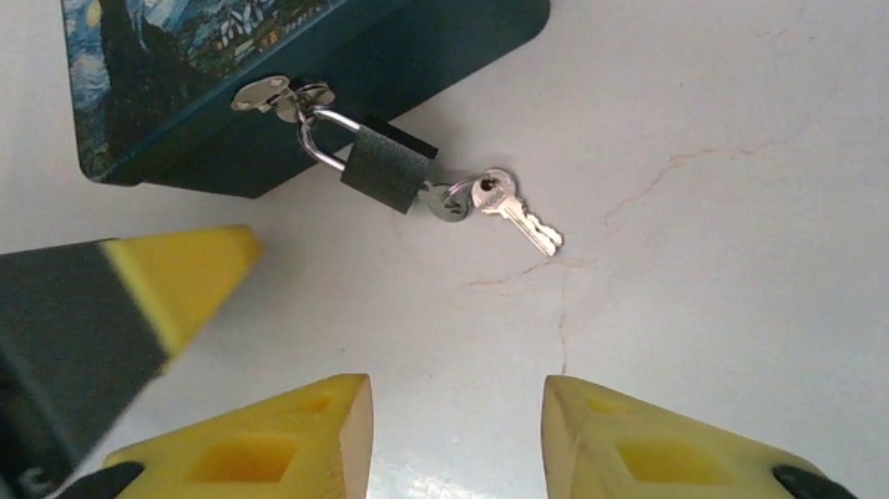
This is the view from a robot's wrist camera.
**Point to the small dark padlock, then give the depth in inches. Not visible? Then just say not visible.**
<387, 167>, 8.1 inches

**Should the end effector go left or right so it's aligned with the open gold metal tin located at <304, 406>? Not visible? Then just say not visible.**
not visible

